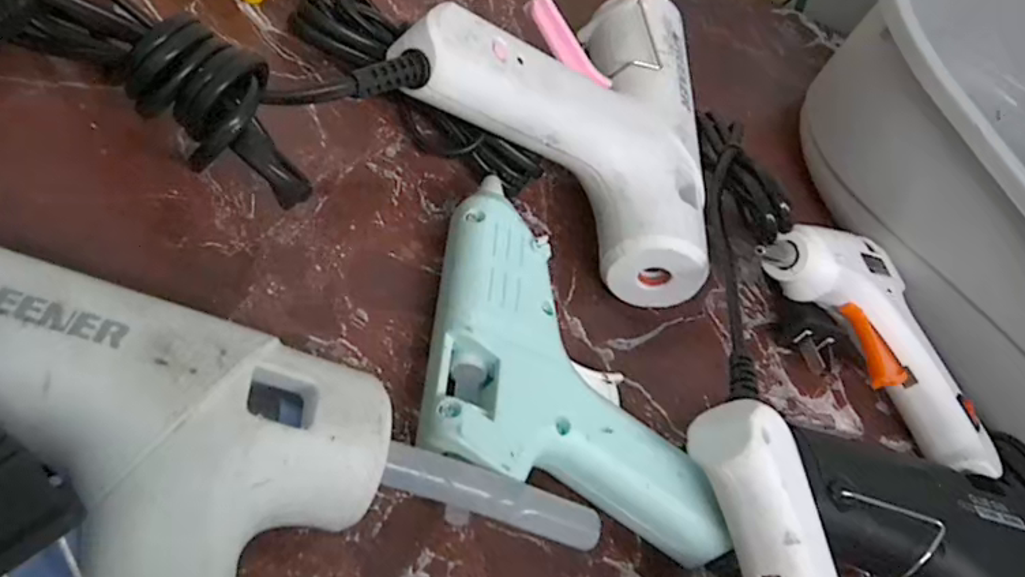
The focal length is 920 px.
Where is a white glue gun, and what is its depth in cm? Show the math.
Location: (825, 263)
Endpoints: (794, 226), (999, 463)
Span in pixels = sqrt((999 - 794)^2 + (463 - 226)^2) = 313 px
Real span ≈ 12.8 cm
Distance = focal length * real span / span in pixels = 920 * 12.8 / 313 = 37.6 cm
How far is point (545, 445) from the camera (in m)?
0.279
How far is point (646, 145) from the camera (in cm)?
35.2
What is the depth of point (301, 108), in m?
0.338
